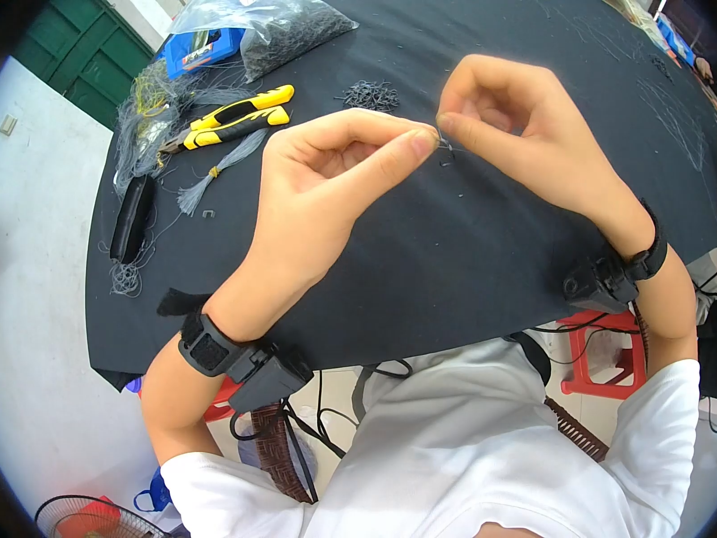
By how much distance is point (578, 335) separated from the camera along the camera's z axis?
66.7 centimetres

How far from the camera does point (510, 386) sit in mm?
290

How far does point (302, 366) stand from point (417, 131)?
159 millimetres

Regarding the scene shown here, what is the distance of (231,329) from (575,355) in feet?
3.319

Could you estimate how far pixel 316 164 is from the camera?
13.3 centimetres

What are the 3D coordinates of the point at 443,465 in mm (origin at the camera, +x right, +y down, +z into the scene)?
(67, 161, 174)

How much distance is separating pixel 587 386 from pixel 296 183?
1.054 metres

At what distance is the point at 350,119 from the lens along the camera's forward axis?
0.380 ft

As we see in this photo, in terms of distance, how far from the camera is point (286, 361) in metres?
0.171

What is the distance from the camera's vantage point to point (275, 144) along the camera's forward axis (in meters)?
0.124

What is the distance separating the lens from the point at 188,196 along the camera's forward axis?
24.6cm

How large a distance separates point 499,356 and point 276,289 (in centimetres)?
30.3

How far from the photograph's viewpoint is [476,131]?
115mm

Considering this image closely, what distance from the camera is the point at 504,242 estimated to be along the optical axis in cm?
18.5

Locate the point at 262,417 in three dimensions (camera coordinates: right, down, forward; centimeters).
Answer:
(-11.5, 17.4, 27.5)

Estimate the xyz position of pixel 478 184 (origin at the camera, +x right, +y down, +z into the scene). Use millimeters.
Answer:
(96, -68, 197)

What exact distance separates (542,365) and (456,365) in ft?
0.513

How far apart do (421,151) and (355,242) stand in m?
0.104
